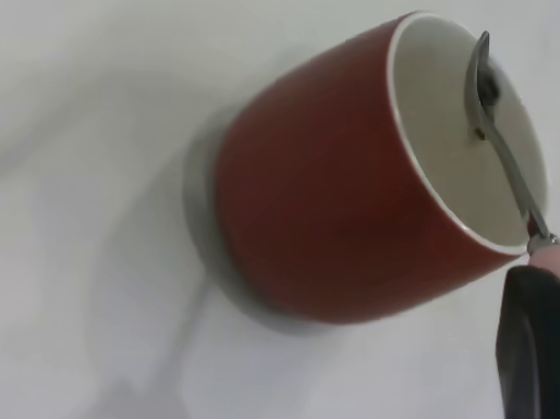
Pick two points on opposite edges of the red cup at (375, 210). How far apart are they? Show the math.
Actual size ≈ 8.4 cm
Opposite edges: (320, 55), (409, 306)
Apparent size = sqrt((409 - 320)^2 + (306 - 55)^2) = 266 px
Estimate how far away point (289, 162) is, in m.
0.20
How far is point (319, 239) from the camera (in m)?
0.20
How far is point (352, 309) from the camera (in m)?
0.22
